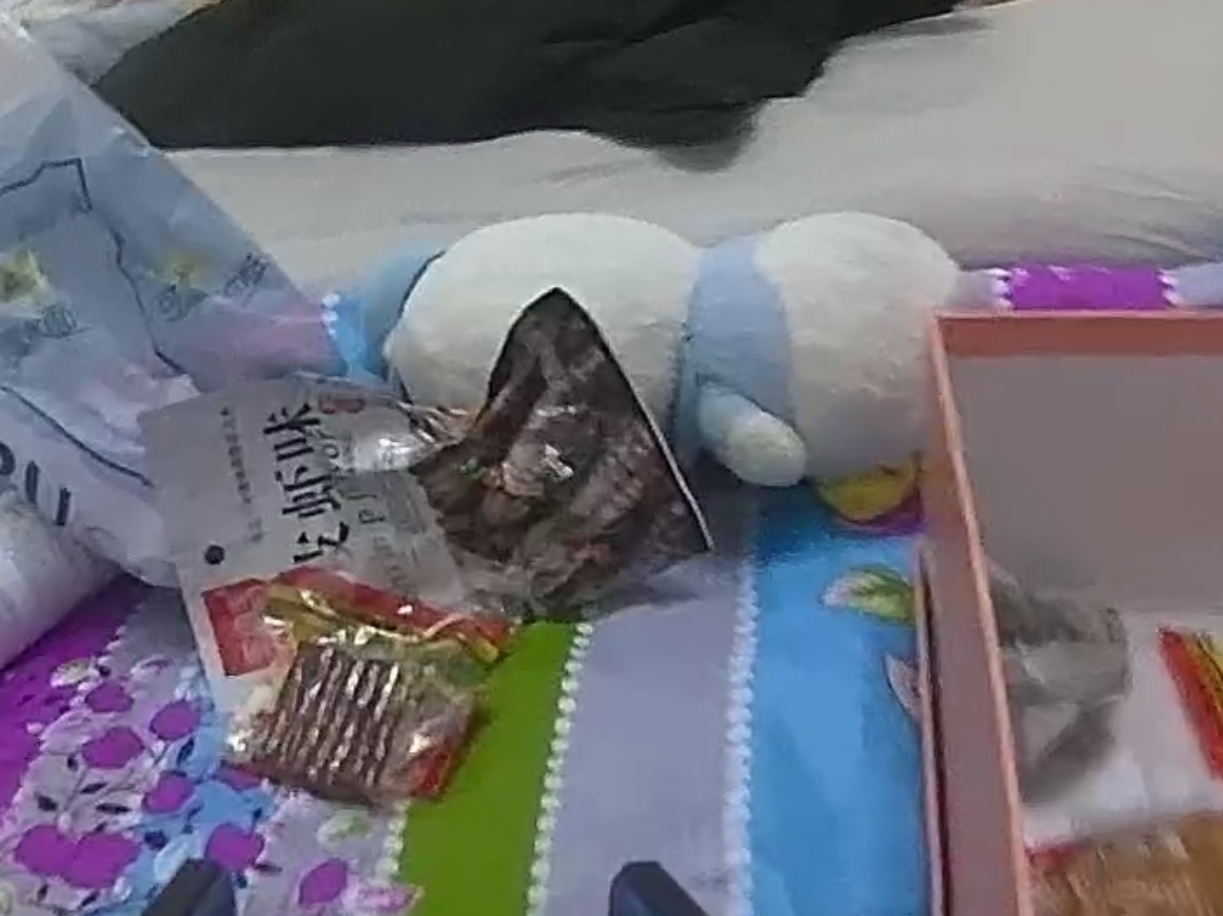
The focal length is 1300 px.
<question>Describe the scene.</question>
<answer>Several packets and a soft toy lie on a colourful patterned cloth, with a pale-blue bag on the left. An open pink box stands on the right. Two dark gripper tips show at the bottom edge.</answer>
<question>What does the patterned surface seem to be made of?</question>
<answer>It seems to be made of fabric.</answer>
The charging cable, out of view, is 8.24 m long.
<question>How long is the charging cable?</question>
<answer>8.24 m</answer>
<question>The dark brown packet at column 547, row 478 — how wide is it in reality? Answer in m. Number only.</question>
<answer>0.084</answer>
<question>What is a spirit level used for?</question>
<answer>It is used to check whether a surface is perfectly horizontal or vertical.</answer>
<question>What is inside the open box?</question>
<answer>some packets</answer>
